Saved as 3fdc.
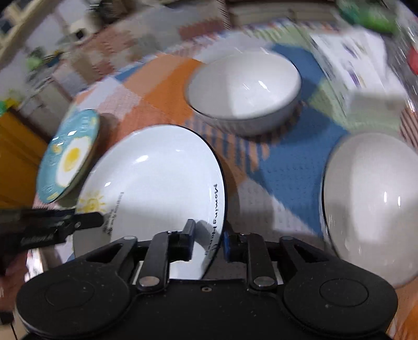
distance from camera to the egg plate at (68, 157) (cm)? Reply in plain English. About 31.6cm.
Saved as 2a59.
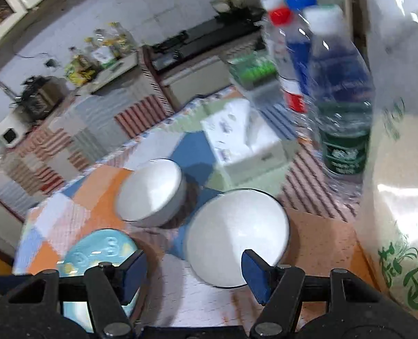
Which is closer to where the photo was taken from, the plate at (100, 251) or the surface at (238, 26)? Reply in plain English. The plate at (100, 251), it seems.
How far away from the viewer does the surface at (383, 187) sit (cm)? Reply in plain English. Somewhere near 14.3cm.
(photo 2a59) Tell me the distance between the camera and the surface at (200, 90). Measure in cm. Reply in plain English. It's 128.5cm away.
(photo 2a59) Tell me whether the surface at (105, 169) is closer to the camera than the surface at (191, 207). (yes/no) No.
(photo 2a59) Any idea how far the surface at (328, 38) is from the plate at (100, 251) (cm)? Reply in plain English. Somewhere around 40.4cm.
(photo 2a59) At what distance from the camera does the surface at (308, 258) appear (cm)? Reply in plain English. Maybe 26.0cm.
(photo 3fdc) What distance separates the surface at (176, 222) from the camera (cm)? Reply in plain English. Estimated at 17.3cm.
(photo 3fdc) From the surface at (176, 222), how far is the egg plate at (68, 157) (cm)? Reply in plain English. I'd say 29.7cm.
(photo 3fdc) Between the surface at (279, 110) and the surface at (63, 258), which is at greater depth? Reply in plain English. I think the surface at (63, 258).
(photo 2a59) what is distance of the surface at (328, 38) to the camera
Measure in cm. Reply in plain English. Estimated at 17.0cm.
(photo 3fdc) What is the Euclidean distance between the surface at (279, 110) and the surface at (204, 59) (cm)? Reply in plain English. The distance is about 22.8cm.
